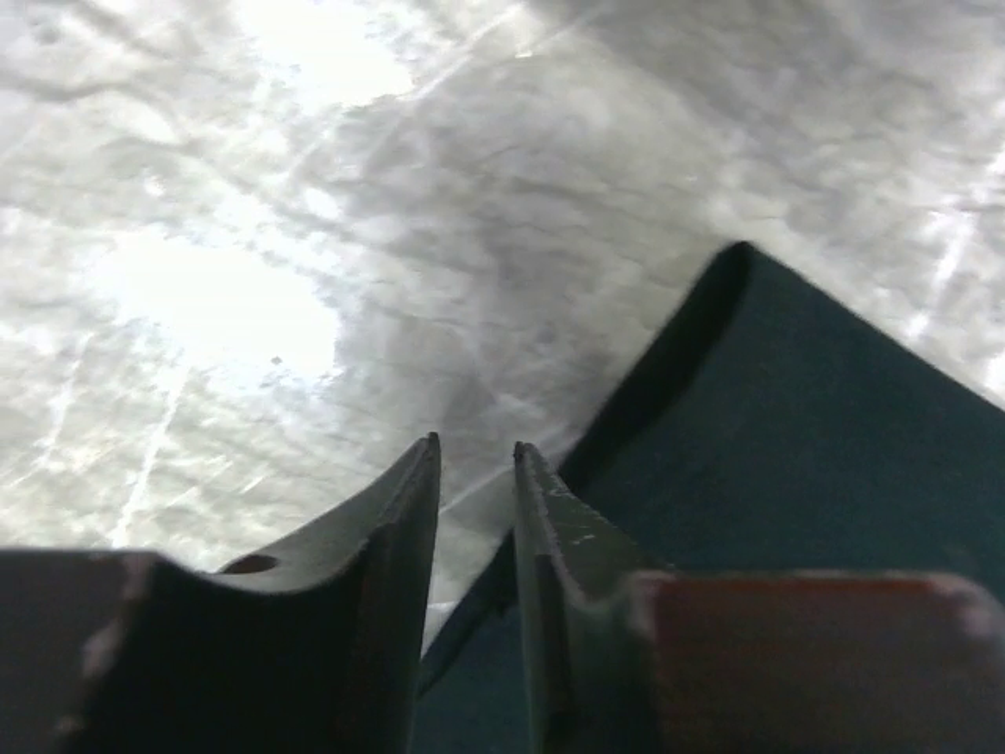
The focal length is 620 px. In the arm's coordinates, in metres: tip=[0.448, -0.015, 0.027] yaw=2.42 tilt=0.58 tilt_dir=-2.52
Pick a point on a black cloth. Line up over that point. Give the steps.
Black cloth: at (773, 439)
Going straight down, the gripper lands at: (470, 432)
Offset right in the image ≈ 0.081 m
Offset up in the image ≈ -0.003 m
Image right, in the arm's axes = (cos(yaw), sin(yaw)) = (cos(2.42), sin(2.42)) = (-0.751, 0.661)
Image up, in the arm's axes = (-sin(yaw), cos(yaw)) = (-0.661, -0.751)
Move = offset right × image right + offset up × image up = 0.081 × (-0.751, 0.661) + (-0.003) × (-0.661, -0.751) = (-0.059, 0.056) m
Target = tip + move = (0.448, -0.015) + (-0.059, 0.056) = (0.389, 0.041) m
Length of the move = √((-0.059)² + 0.056²) = 0.081 m
Lined up before the move (within 0.02 m)? 0.081 ≥ 0.02, so no
